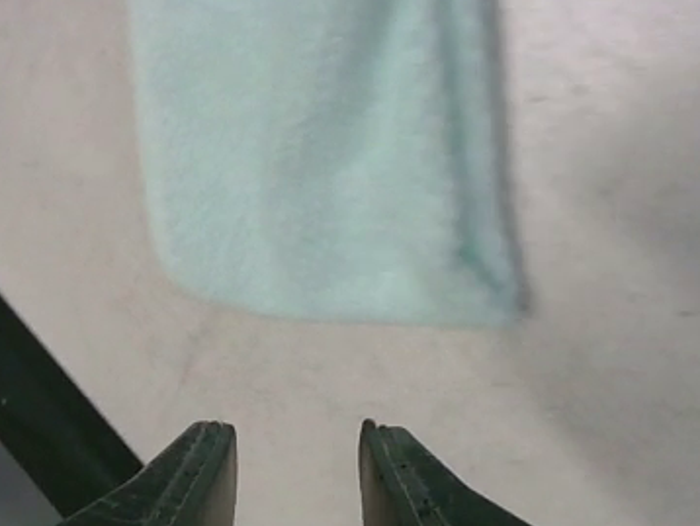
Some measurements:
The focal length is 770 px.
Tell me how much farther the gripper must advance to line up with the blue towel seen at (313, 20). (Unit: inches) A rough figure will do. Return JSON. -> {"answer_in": 5}
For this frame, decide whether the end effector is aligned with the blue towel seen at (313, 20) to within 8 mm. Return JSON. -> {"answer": false}
